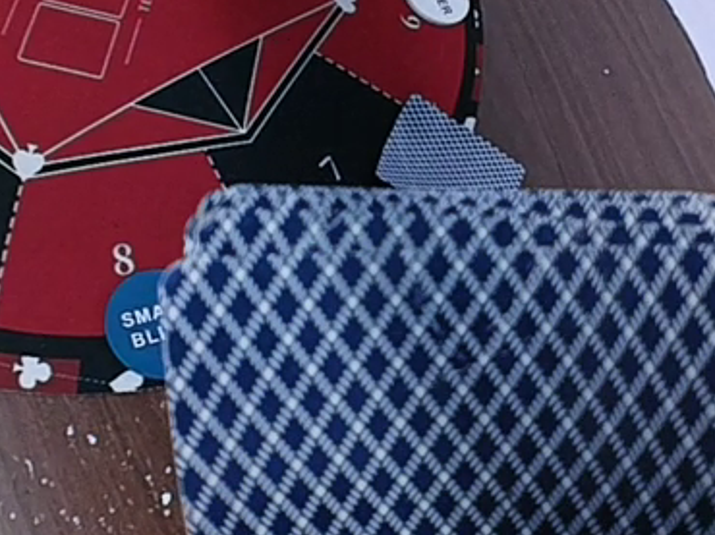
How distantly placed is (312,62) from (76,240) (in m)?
0.158

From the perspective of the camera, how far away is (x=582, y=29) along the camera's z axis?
446mm

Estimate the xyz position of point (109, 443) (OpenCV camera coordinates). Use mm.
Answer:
(-108, 76, 264)

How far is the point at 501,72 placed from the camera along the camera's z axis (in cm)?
40.2

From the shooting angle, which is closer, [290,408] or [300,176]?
[290,408]

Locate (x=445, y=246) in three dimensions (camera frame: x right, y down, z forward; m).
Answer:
(0.008, -0.002, 0.056)

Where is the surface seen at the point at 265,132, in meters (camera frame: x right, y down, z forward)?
(-0.047, -0.067, 0.326)

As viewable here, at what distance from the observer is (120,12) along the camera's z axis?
1.017 ft

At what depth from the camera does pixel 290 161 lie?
1.072 ft

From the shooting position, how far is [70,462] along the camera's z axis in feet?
0.838

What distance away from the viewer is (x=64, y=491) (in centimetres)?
25.1

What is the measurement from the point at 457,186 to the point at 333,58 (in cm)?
10.0

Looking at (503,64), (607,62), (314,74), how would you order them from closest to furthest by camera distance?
(314,74) → (503,64) → (607,62)

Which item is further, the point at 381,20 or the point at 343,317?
the point at 381,20

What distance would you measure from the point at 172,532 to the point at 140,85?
20.8 centimetres

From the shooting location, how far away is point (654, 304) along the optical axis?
51 mm

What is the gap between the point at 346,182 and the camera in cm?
33.6

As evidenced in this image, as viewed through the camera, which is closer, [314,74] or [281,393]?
[281,393]

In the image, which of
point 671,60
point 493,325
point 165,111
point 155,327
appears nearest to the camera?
point 493,325

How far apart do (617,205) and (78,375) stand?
260mm

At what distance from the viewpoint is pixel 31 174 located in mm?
275

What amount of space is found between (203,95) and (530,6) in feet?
0.826
